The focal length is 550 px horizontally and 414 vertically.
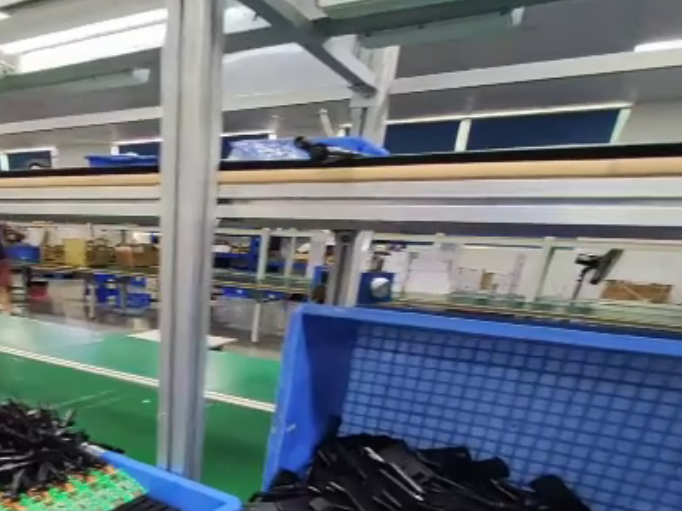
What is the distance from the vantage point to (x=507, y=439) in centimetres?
67.3

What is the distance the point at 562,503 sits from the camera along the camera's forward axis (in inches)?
25.40

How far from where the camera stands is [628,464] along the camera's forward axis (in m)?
0.630

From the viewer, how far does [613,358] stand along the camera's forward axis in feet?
2.112

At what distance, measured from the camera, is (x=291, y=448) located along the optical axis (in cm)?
60.5

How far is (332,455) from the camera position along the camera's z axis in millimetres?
645

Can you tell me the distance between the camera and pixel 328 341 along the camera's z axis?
0.662 metres

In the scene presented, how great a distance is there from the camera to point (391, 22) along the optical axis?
73.1cm

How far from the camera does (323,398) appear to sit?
2.235 ft
